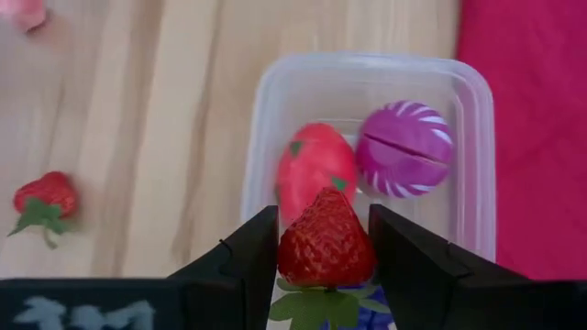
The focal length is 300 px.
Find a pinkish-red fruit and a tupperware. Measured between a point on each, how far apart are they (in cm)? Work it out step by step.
Pinkish-red fruit: pixel (310, 165), depth ~ 15.6 cm
Tupperware: pixel (266, 101), depth ~ 15.7 cm
Gap in the image plane ~ 4.1 cm
Depth gap = 15.7 - 15.6 = 0.1 cm
Straight-line distance = sqrt(gap in the image plane**2 + depth gap**2) = sqrt(4.1**2 + 0.1**2) = 4.1 cm
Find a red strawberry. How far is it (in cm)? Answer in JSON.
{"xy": [326, 243], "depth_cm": 8.6}
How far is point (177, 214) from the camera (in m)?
0.207
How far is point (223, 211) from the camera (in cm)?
20.5
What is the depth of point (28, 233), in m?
0.215
